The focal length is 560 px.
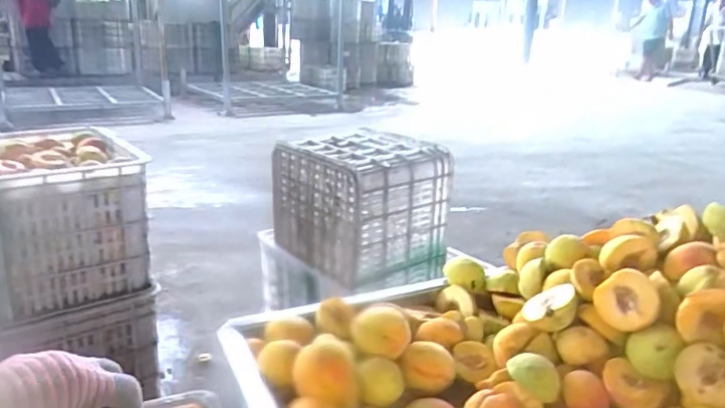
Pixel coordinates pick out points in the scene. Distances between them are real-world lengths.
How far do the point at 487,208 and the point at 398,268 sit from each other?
1516 mm

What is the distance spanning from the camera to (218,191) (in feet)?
9.08

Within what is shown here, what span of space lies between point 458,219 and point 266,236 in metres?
1.40

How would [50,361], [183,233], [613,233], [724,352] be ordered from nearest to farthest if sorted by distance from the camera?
[50,361]
[724,352]
[613,233]
[183,233]

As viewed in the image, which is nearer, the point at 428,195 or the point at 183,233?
the point at 428,195

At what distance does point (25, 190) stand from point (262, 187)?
5.885ft

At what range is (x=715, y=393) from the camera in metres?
0.54

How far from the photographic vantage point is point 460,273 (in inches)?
31.52

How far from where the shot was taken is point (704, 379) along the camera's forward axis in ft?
1.78

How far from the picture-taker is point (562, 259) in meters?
0.75

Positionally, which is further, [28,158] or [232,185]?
[232,185]

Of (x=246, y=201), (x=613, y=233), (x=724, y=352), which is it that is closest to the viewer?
(x=724, y=352)

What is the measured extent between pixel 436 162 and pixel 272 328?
2.446 feet

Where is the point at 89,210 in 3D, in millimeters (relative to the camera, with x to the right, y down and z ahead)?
(-505, 12, 1042)

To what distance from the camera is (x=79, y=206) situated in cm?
103.1

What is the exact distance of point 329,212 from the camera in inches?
50.09

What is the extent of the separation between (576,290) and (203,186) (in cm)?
243.0

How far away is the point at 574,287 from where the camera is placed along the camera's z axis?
2.181 ft

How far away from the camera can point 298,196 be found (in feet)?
4.46

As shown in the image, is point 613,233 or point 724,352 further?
point 613,233

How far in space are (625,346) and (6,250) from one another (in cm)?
99.0

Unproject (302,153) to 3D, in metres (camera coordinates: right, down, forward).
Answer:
(-0.141, -0.119, 1.324)

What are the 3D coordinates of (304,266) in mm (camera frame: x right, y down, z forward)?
(-134, 146, 1308)
